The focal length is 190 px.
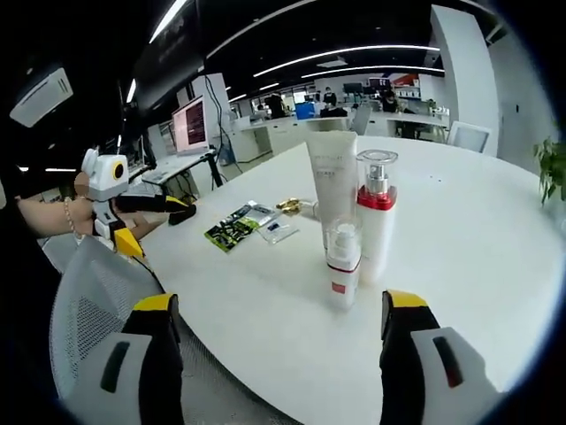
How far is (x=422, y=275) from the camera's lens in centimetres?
19.9

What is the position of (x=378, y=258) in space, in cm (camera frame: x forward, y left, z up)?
(19.1, -11.5, -5.3)

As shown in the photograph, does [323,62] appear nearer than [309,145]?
No

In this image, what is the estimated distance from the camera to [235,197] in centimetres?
57.3

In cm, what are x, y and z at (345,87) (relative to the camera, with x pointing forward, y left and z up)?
(437.5, -192.5, 372.0)

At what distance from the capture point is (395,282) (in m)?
0.21

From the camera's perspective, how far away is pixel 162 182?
543mm

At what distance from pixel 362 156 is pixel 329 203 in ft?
0.23

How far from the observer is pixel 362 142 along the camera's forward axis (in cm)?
84.6

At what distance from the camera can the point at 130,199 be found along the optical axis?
0.784 ft

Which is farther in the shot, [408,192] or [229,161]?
[229,161]

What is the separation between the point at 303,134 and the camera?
260.7cm

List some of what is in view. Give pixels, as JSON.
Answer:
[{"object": "mesh chair", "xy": [89, 300]}]

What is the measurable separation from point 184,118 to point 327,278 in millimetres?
878

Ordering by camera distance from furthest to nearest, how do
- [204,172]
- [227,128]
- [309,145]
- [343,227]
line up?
[227,128], [204,172], [309,145], [343,227]

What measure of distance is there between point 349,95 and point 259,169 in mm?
5372

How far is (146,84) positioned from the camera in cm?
57.5

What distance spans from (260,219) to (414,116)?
3083 mm
